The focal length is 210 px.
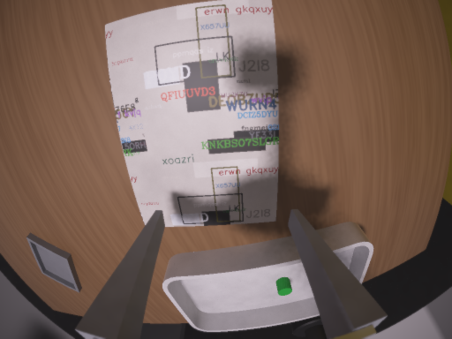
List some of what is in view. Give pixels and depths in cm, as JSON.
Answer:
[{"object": "book", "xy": [199, 110], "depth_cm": 15.7}, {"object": "cap", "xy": [283, 286], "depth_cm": 24.8}, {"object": "tray", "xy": [255, 289], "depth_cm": 27.3}]

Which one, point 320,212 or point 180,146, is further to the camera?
point 320,212

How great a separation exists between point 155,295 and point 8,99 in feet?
1.193

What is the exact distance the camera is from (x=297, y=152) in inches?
7.54

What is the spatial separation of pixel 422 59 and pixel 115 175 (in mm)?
366

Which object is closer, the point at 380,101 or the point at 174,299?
the point at 380,101

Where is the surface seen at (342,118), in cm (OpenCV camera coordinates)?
(11.0, -4.8, 17.7)

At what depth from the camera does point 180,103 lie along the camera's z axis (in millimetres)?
154

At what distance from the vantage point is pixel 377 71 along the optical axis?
0.156 meters

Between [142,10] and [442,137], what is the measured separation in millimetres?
379

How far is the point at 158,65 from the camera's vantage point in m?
0.142

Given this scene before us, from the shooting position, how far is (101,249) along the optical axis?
0.251 m

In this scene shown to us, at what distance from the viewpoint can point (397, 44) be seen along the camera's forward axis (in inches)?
5.54

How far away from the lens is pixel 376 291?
64.75 inches

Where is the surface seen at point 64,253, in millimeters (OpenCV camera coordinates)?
(-261, 137, 257)

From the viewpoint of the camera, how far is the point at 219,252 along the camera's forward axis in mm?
236

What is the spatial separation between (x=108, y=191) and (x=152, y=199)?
0.211 feet

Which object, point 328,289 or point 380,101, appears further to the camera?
point 380,101
